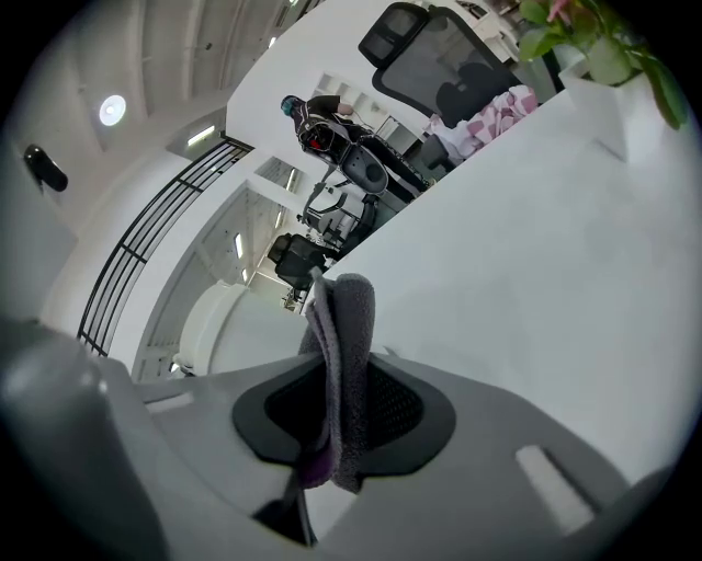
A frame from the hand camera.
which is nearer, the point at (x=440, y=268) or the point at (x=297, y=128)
the point at (x=440, y=268)
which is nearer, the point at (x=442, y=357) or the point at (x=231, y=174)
the point at (x=442, y=357)
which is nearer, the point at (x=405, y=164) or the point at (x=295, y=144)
the point at (x=405, y=164)
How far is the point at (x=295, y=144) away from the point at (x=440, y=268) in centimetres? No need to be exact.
about 370 cm
